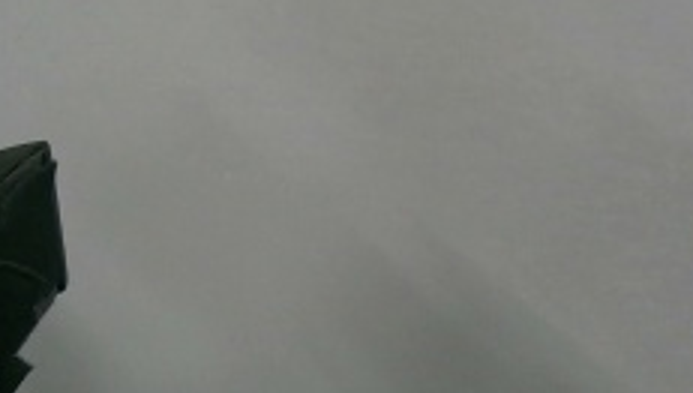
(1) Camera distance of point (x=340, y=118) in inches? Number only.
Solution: 6.3
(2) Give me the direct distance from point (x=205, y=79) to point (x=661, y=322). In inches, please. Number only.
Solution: 4.7
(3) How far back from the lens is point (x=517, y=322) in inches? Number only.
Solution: 5.7
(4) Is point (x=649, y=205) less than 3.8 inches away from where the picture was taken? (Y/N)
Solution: N
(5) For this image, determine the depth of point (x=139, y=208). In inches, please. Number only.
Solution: 6.0
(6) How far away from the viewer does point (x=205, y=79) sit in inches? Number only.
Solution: 6.4
